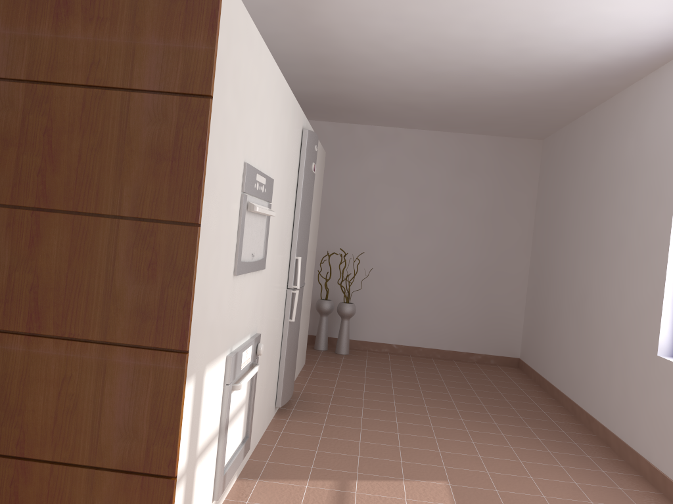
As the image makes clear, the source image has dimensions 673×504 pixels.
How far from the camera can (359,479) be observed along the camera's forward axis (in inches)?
116

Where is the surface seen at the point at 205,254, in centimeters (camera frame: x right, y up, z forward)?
(-43, -1, 191)

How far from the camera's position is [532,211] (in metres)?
6.36

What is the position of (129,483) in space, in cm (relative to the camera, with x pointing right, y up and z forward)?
(-65, -73, 184)

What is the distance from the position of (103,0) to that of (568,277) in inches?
172

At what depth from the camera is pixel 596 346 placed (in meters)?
4.30

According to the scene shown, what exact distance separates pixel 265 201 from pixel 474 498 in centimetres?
178

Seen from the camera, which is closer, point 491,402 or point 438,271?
point 491,402

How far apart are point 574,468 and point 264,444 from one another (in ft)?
5.94

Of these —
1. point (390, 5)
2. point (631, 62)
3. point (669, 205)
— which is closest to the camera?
point (390, 5)

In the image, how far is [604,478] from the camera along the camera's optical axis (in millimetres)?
3303

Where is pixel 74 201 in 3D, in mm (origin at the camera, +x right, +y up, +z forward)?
(-827, 161, 1839)

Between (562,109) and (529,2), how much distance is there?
2.24 metres

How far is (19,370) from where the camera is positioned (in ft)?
6.10

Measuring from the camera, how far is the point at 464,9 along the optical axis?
3.13 metres

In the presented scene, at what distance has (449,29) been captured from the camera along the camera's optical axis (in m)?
3.44

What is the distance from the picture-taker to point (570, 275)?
16.5 ft

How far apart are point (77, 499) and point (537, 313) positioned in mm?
4937

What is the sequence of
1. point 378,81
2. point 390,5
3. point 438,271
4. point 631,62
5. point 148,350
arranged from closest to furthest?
point 148,350, point 390,5, point 631,62, point 378,81, point 438,271

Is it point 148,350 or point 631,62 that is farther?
point 631,62

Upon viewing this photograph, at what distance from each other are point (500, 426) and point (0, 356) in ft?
10.8

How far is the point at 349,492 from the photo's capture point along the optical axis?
278 centimetres
